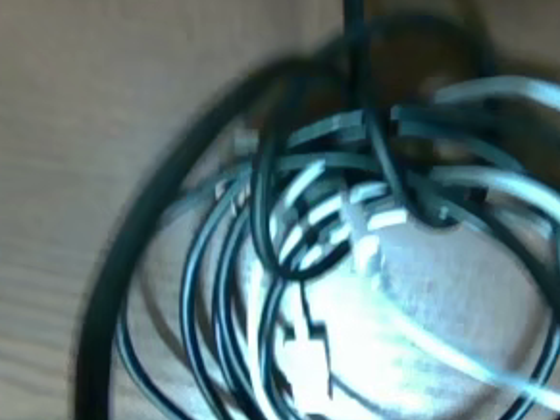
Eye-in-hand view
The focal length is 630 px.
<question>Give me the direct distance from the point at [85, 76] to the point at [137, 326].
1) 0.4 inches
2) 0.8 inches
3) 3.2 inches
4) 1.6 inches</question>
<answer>3</answer>
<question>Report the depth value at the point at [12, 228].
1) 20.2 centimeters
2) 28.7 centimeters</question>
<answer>1</answer>
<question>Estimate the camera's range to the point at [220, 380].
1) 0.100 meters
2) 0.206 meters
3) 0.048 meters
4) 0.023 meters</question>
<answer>2</answer>
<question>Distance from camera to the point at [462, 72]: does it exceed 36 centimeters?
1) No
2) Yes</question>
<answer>1</answer>
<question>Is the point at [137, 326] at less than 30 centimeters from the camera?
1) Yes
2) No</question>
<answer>1</answer>
